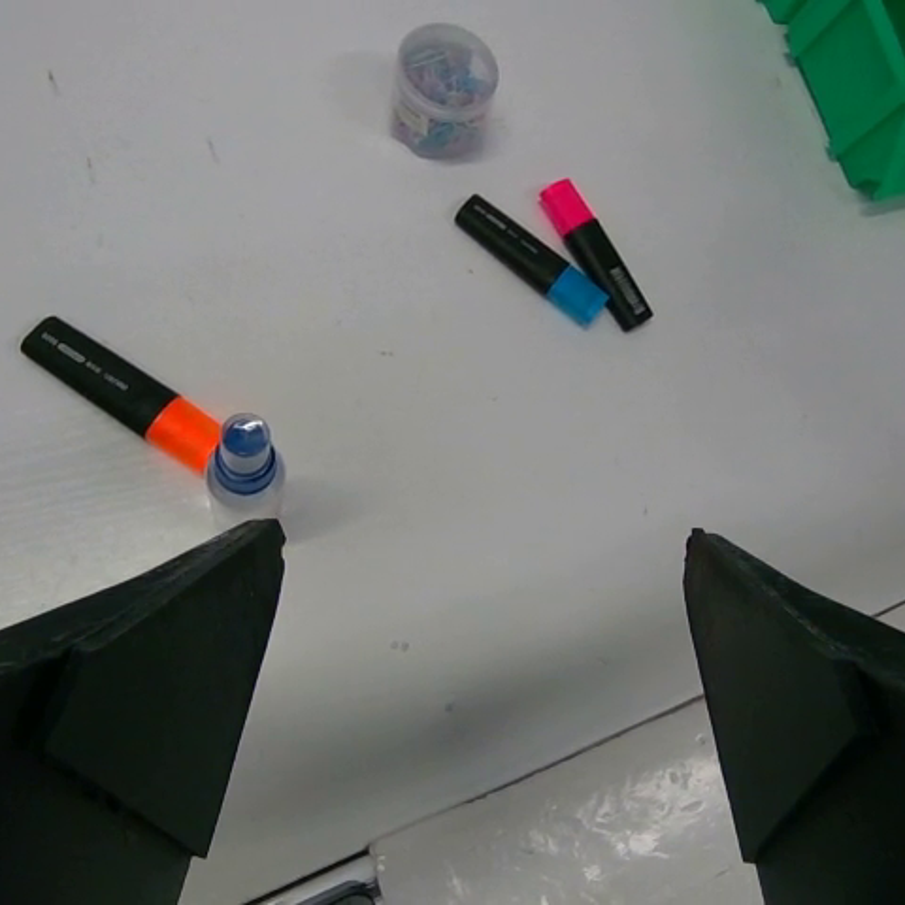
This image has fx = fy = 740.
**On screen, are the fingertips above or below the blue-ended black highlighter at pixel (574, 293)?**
below

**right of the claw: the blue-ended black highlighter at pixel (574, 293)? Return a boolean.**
true

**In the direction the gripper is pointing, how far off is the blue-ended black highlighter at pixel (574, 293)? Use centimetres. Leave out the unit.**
28.1

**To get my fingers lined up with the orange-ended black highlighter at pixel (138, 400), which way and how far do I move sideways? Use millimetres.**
173 to the left

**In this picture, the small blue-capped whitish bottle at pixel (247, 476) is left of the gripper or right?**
left

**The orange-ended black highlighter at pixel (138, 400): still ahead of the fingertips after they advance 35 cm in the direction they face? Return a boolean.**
false

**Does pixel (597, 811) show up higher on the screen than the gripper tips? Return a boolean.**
false

